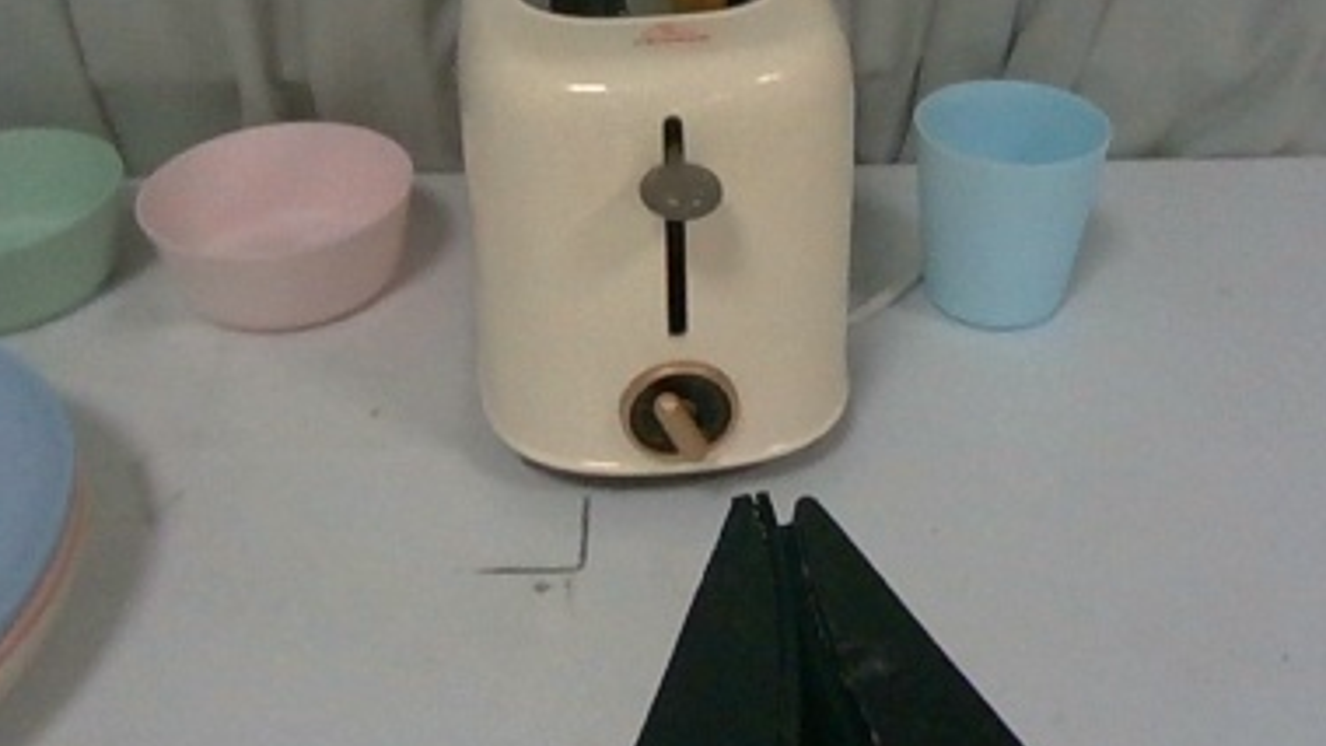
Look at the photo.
Verify: width of the light blue cup > 5.2 inches? Answer: No
What would a ruler say the light blue cup is, lengthwise? Answer: 4.1 inches
Distance of the light blue cup from the lens? Answer: 21.1 inches
Give an estimate of the distance between the light blue cup @ (1012, 204) and the cream toaster @ (656, 218). Answer: 7.0 inches
